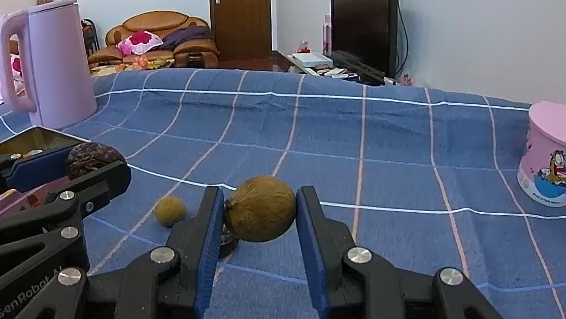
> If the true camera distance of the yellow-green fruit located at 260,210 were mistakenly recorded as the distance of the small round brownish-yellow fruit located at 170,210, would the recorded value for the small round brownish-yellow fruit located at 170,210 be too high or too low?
Too low
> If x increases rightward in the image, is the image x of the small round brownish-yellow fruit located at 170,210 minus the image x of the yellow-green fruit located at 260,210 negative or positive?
Negative
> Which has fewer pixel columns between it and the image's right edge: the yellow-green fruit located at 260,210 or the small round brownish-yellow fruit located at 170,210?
The yellow-green fruit
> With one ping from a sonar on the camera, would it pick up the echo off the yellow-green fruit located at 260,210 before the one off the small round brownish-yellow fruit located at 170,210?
Yes
